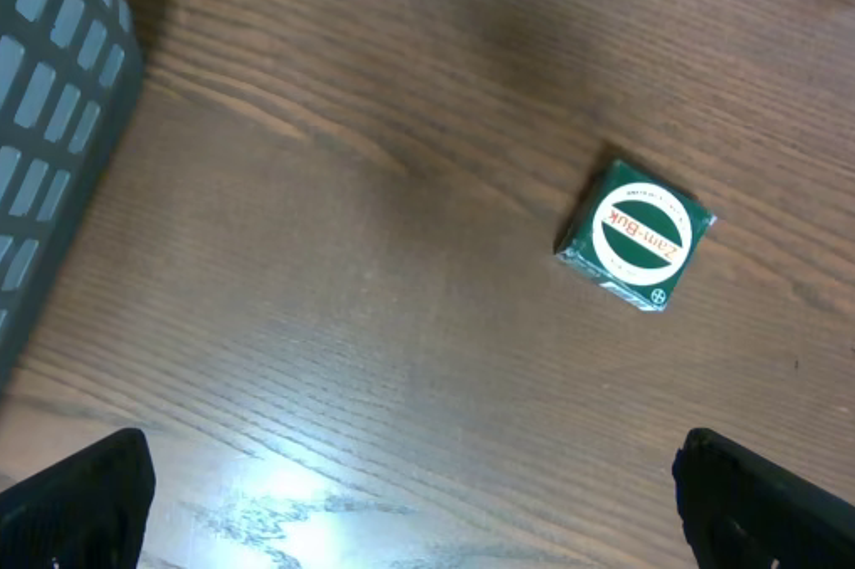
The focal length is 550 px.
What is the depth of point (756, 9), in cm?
33.8
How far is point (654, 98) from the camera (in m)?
0.33
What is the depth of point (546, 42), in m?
0.33
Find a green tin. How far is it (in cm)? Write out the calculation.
Position in the image: (637, 230)
Endpoints: (581, 206), (685, 265)
Size in pixels = sqrt((685 - 581)^2 + (265 - 206)^2) = 120 px
True size: about 6.4 cm
Depth = focal length * true size / size in pixels = 550 * 6.4 / 120 = 29.3 cm
